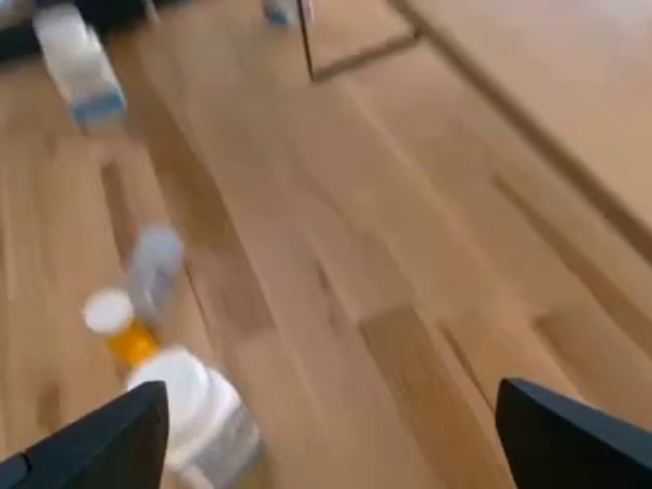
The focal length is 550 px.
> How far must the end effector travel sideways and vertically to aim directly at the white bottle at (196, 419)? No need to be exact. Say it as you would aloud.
five centimetres to the left, seven centimetres down
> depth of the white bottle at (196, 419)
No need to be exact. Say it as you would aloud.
twenty-four centimetres
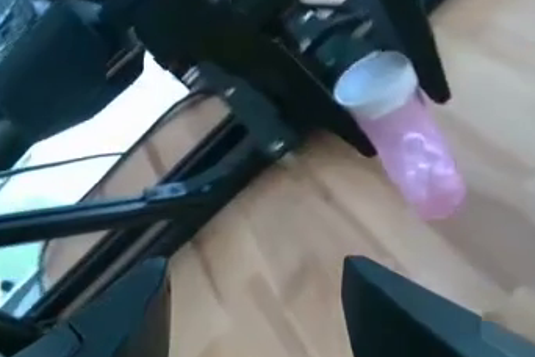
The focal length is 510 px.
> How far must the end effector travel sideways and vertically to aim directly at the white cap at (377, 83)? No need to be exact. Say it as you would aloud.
five centimetres to the right, three centimetres up
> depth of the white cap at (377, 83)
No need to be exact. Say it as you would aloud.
seventeen centimetres
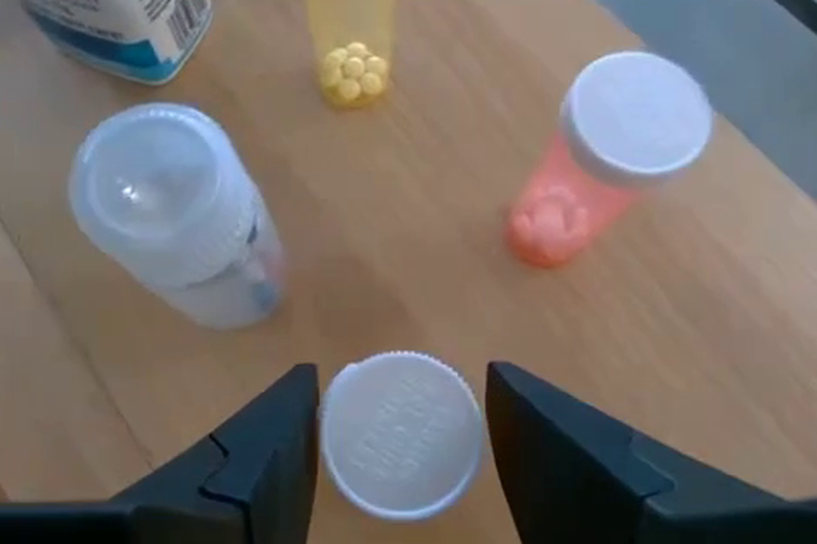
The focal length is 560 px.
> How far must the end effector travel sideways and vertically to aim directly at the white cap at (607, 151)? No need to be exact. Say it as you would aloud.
four centimetres to the right, four centimetres up
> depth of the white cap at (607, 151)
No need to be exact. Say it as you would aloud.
ten centimetres
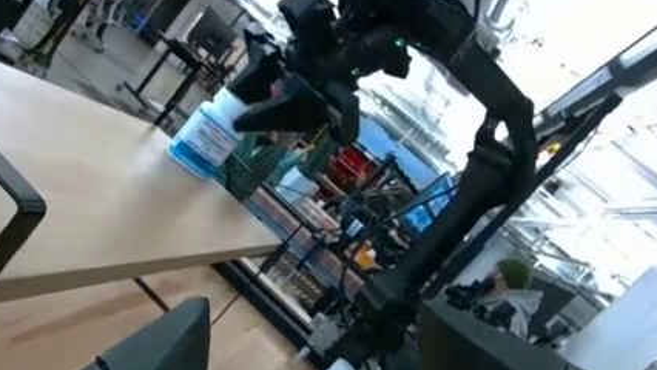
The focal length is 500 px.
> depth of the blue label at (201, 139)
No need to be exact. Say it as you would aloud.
forty-nine centimetres
